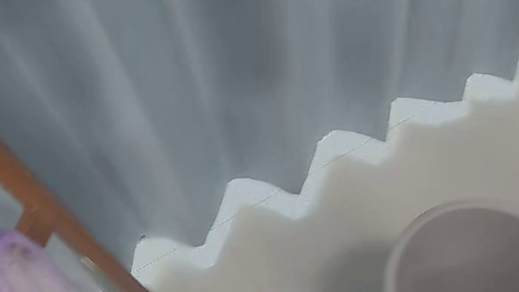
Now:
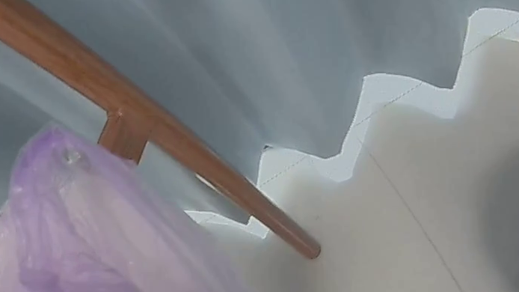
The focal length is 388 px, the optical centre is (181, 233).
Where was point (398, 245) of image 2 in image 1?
out of view
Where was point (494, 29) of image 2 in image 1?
[343, 149]
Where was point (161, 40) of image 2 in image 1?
[65, 141]
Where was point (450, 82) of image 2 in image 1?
[299, 190]
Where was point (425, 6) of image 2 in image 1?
[281, 133]
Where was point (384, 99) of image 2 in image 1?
[245, 201]
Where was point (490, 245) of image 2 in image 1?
out of view
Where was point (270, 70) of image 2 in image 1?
[151, 178]
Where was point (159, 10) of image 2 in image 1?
[67, 117]
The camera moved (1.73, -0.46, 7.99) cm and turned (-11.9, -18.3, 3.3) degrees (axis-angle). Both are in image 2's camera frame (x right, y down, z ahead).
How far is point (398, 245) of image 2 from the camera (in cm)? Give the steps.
Same point in image 1: out of view, so can't triangulate
Depth ≈ 47.7 cm
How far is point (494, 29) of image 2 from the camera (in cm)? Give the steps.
Same point in image 1: (343, 149)
Lens distortion: too large to triangulate
Depth ≈ 47.4 cm
